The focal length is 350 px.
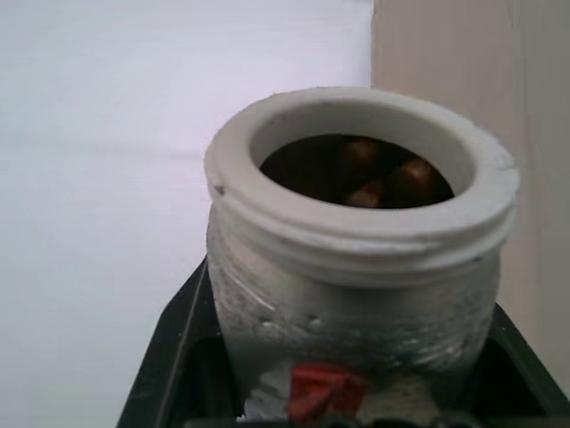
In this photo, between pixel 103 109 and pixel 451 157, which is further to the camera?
pixel 103 109

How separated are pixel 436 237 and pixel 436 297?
0.010m

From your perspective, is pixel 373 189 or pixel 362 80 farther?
pixel 362 80

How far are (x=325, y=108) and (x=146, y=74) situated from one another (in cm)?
86.5

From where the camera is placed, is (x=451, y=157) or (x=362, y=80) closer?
(x=451, y=157)

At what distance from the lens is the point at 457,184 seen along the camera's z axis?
0.202ft

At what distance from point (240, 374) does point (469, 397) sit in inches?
1.75

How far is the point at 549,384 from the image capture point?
0.196 feet

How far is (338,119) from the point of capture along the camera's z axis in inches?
2.60

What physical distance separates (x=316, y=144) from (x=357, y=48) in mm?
921

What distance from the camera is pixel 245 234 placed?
0.055m

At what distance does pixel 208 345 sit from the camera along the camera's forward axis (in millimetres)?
63

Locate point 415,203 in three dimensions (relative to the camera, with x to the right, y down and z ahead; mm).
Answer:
(25, -2, 68)

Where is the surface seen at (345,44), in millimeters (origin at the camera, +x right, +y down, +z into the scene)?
(150, -429, 880)

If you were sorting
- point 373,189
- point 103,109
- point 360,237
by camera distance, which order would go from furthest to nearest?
1. point 103,109
2. point 373,189
3. point 360,237

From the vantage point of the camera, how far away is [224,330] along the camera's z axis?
2.47 inches

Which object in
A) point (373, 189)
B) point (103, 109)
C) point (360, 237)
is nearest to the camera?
point (360, 237)

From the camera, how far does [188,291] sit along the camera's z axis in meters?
0.071

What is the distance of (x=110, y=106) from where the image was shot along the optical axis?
779 millimetres

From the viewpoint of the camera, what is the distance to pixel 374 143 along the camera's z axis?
68 mm

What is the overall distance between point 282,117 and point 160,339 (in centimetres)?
4.5

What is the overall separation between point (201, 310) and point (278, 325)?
0.059 feet

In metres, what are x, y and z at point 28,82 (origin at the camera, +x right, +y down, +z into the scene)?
(-0.583, -0.299, 0.785)
